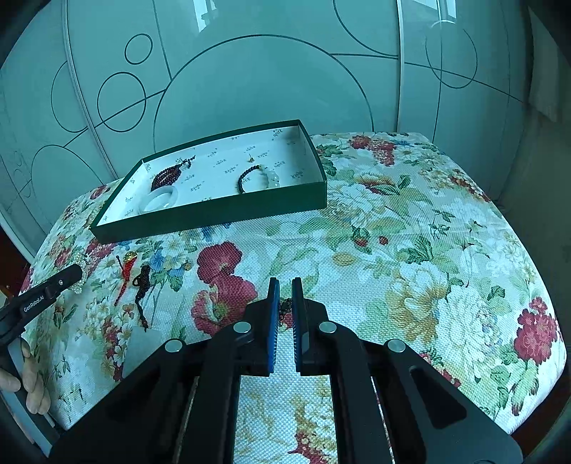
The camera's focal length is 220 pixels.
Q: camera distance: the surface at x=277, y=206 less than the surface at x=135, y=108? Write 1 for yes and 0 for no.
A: 1
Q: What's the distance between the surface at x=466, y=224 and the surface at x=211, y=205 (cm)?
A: Measured in 3D, the distance from the surface at x=466, y=224 to the surface at x=211, y=205 is 29.3 centimeters.
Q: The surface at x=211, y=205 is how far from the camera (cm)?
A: The image puts the surface at x=211, y=205 at a depth of 22.1 centimeters.
